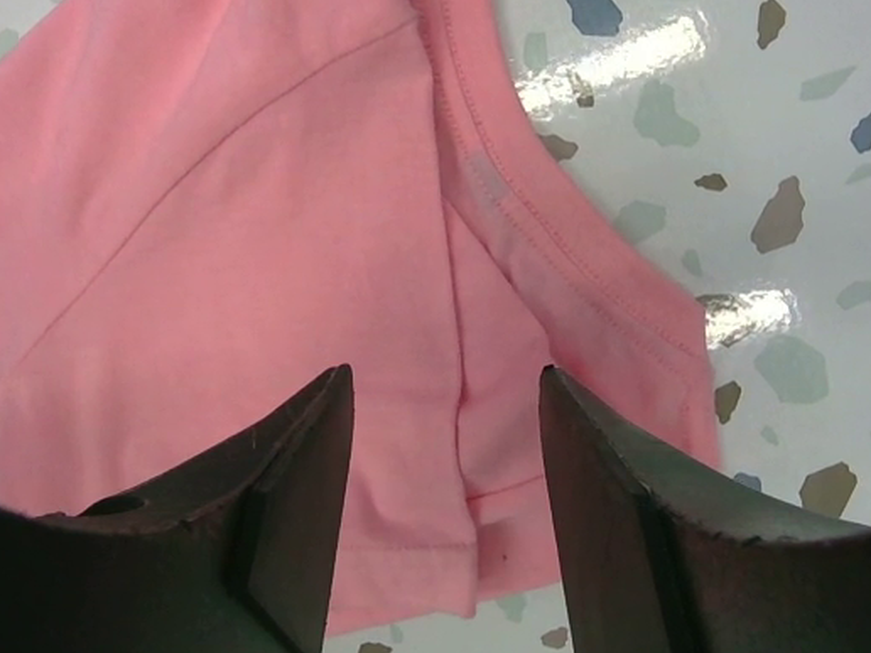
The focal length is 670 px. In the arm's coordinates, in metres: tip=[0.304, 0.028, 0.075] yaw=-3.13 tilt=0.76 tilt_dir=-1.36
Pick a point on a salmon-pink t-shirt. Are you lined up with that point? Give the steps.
Salmon-pink t-shirt: pixel (255, 167)
Going straight down, the gripper lands at: (484, 333)
Offset right in the image ≈ -0.070 m
Offset up in the image ≈ 0.052 m
Image right, in the arm's axes = (cos(yaw), sin(yaw)) = (cos(-3.13), sin(-3.13)) = (-1.000, -0.012)
Image up, in the arm's axes = (-sin(yaw), cos(yaw)) = (0.012, -1.000)
Move = offset right × image right + offset up × image up = -0.070 × (-1.000, -0.012) + 0.052 × (0.012, -1.000) = (0.071, -0.051) m
Target = tip + move = (0.304, 0.028) + (0.071, -0.051) = (0.375, -0.023) m
Length of the move = √(0.071² + (-0.051)²) = 0.087 m
Lined up (within 0.02 m)? 0.087 ≥ 0.02, so no
